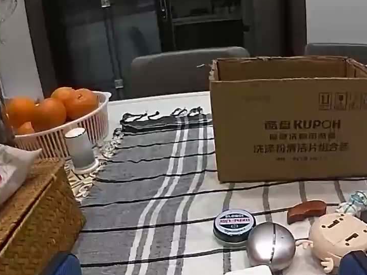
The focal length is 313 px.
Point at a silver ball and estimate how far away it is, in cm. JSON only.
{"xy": [272, 251], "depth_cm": 29.3}
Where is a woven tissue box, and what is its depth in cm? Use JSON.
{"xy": [9, 267], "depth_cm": 23.4}
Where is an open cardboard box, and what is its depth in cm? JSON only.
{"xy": [297, 123], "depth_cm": 38.9}
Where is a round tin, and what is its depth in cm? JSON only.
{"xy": [233, 226], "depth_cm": 34.6}
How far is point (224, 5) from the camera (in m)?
2.701
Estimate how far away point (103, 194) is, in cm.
45.4
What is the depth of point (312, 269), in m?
0.298
